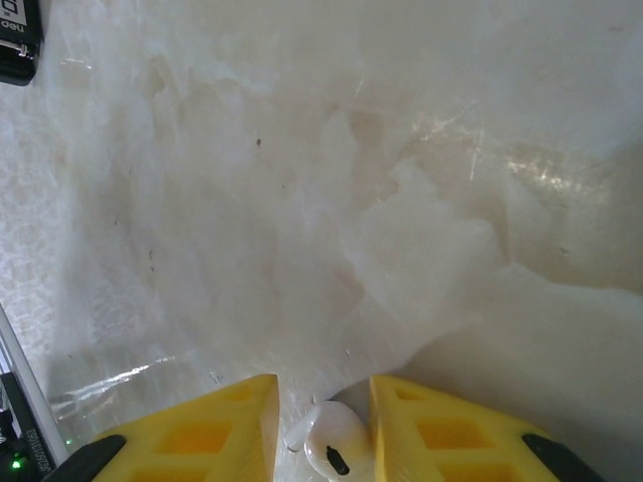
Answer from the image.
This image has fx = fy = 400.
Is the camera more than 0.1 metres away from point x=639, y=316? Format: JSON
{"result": false}

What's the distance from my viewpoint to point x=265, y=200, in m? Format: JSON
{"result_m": 0.113}

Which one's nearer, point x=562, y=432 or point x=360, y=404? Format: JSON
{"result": "point x=562, y=432"}

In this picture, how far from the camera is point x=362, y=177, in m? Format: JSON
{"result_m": 0.091}

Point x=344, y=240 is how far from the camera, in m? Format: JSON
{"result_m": 0.096}

